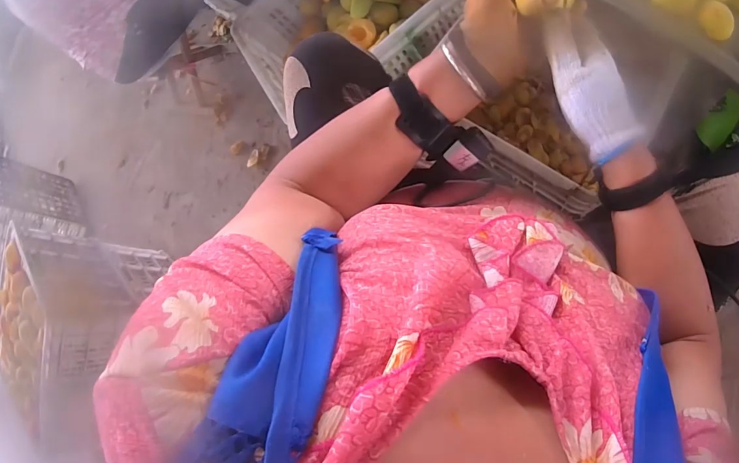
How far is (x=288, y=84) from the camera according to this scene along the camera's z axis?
1.609 ft

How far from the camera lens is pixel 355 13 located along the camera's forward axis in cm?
66.7

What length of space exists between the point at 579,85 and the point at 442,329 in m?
0.229

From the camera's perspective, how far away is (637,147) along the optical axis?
0.920 feet

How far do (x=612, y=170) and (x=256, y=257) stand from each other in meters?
0.285

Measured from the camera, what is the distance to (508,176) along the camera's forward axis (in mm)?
775

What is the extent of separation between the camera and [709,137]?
53.4cm

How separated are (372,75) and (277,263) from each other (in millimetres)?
352

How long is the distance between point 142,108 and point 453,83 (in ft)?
4.242

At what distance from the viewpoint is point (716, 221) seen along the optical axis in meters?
0.281

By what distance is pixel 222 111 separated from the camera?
1.066 metres

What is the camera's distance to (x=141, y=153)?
3.872 ft

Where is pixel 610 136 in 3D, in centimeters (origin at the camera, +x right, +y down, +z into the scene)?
(19.9, -7.6, 28.2)

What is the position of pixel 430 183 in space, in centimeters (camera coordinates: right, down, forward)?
(5.9, -4.6, 38.1)

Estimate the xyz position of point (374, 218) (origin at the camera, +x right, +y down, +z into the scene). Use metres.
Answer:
(0.004, -0.009, 0.292)

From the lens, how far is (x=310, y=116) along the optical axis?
0.482m
